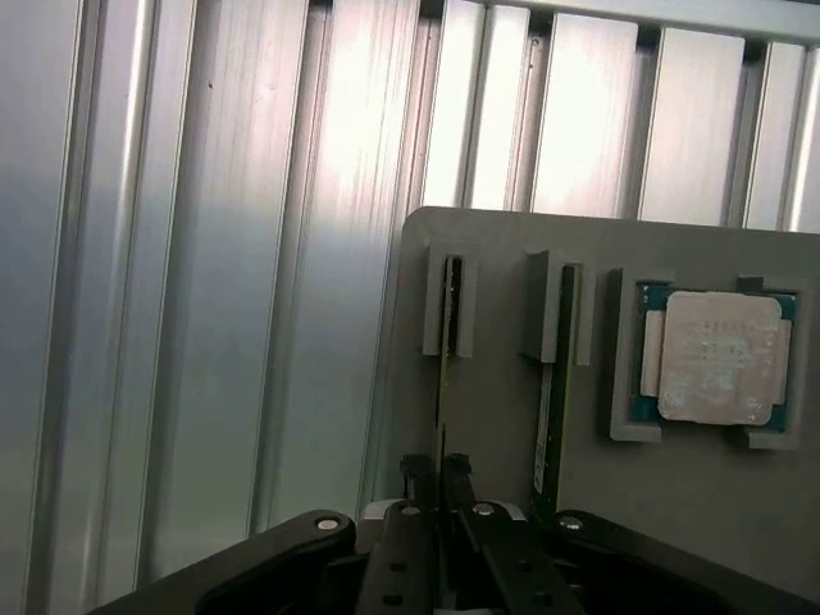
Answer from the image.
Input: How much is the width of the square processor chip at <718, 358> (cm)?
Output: about 4.0 cm
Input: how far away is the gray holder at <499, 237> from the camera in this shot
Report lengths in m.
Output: about 0.175 m
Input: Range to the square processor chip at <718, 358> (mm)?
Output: about 164 mm
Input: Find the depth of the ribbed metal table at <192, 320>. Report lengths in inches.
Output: about 7.1 in
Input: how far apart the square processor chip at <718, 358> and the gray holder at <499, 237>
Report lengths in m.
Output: about 0.082 m
